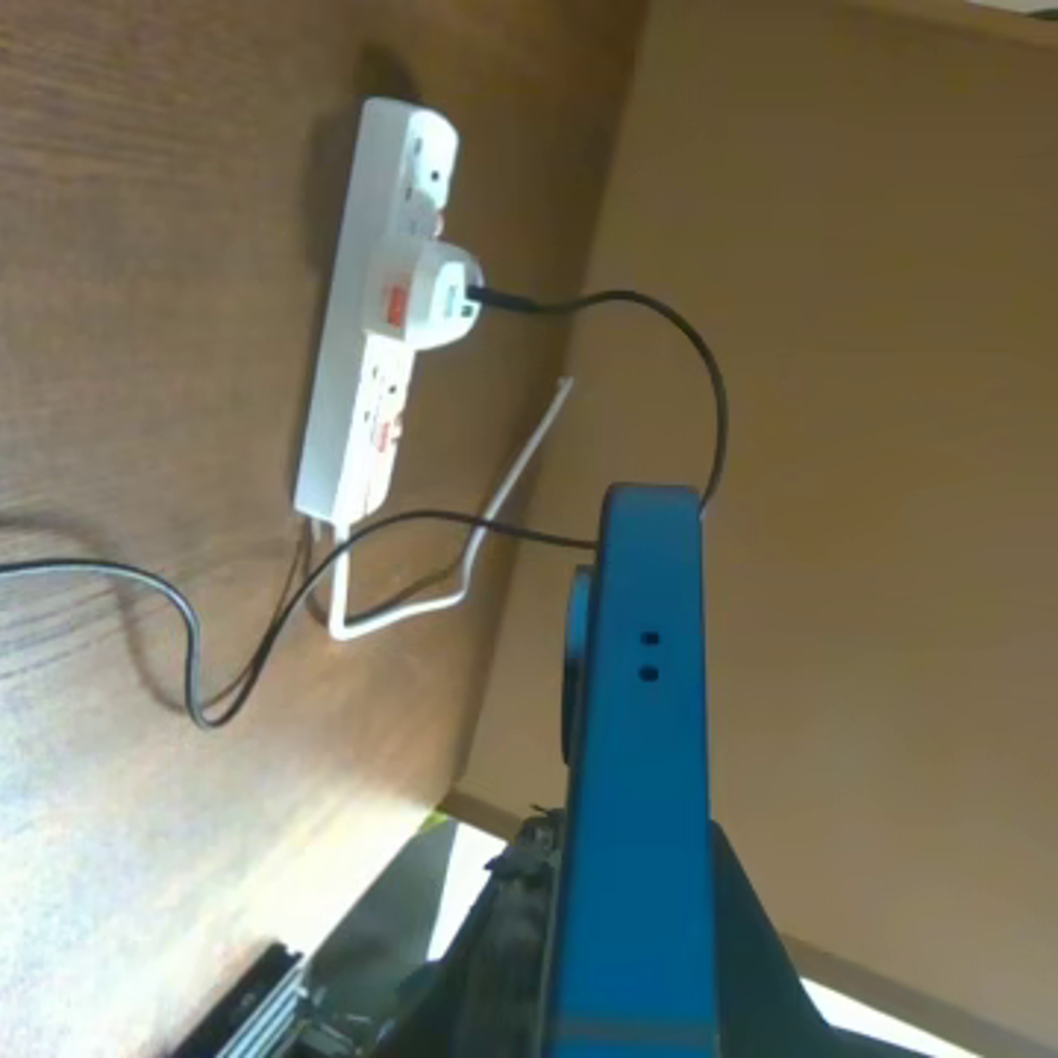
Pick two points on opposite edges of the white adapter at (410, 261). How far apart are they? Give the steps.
True size ≈ 20.7 cm
Edges: (363, 519), (437, 115)
Apparent size = √((437 − 363)² + (519 − 115)²) = 411 px
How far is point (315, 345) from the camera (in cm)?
45.9
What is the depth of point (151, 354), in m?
0.35
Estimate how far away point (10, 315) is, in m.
0.29
